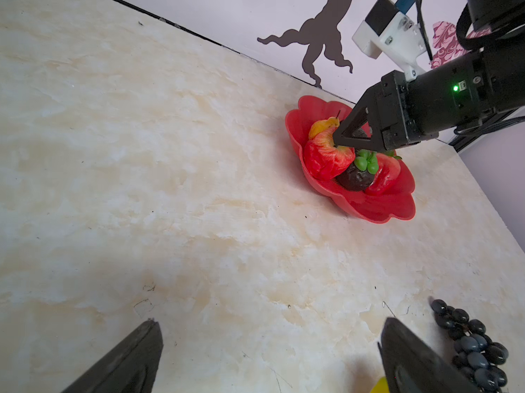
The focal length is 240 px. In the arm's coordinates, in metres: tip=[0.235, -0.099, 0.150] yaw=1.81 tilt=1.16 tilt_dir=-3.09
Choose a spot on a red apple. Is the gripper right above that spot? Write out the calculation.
Red apple: pixel (325, 160)
Spot straight below the gripper: (204, 365)
Gap right in the image ≈ 0.123 m
Gap up in the image ≈ 0.227 m
Image right, in the arm's axes = (cos(yaw), sin(yaw)) = (cos(1.81), sin(1.81)) = (-0.237, 0.972)
Image up, in the arm's axes = (-sin(yaw), cos(yaw)) = (-0.972, -0.237)
Move = gap right · image right + gap up · image up = 0.123 · (-0.237, 0.972) + 0.227 · (-0.972, -0.237) = (-0.250, 0.066) m
Target = tip + move = (0.235, -0.099) + (-0.250, 0.066) = (-0.015, -0.033) m
Length of the move = √((-0.250)² + 0.066²) = 0.259 m
Lined up (within 0.02 m)? 0.259 ≥ 0.02, so no
